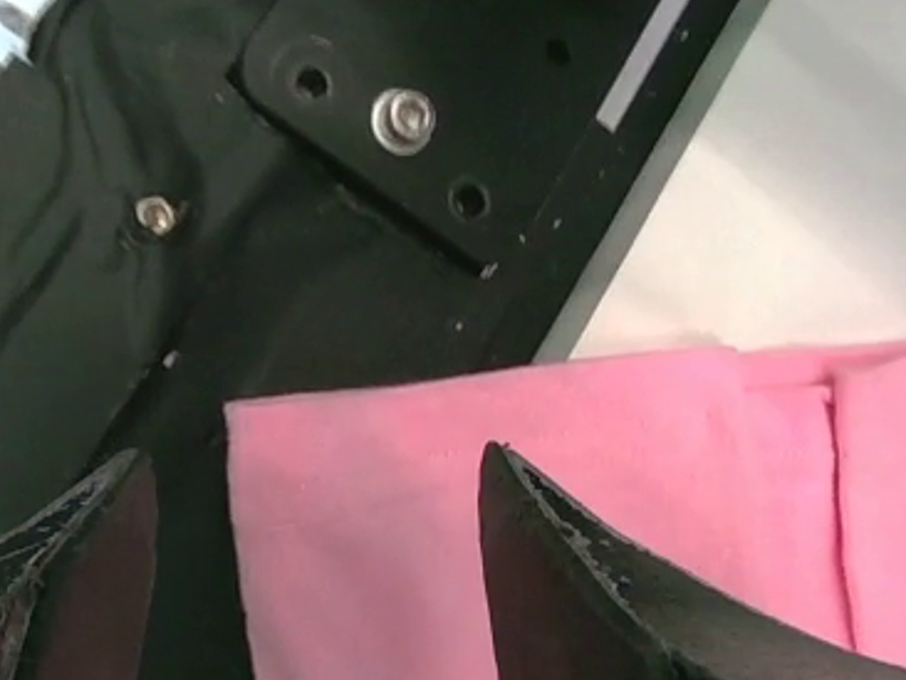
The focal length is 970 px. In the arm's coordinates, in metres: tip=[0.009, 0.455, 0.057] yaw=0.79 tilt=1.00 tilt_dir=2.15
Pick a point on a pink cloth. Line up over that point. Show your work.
Pink cloth: at (884, 498)
Going straight down, the gripper lands at: (252, 468)
Offset right in the picture ≈ 0.155 m
Offset up in the picture ≈ -0.007 m
Picture right, in the arm's axes = (cos(yaw), sin(yaw)) = (cos(0.79), sin(0.79)) = (0.704, 0.710)
Picture up, in the arm's axes = (-sin(yaw), cos(yaw)) = (-0.710, 0.704)
Move = offset right × picture right + offset up × picture up = 0.155 × (0.704, 0.710) + (-0.007) × (-0.710, 0.704) = (0.114, 0.105) m
New position = tip + move = (0.009, 0.455) + (0.114, 0.105) = (0.123, 0.560) m
Length of the move = √(0.114² + 0.105²) = 0.155 m
Lined up already (within 0.02 m)? 0.155 ≥ 0.02, so no
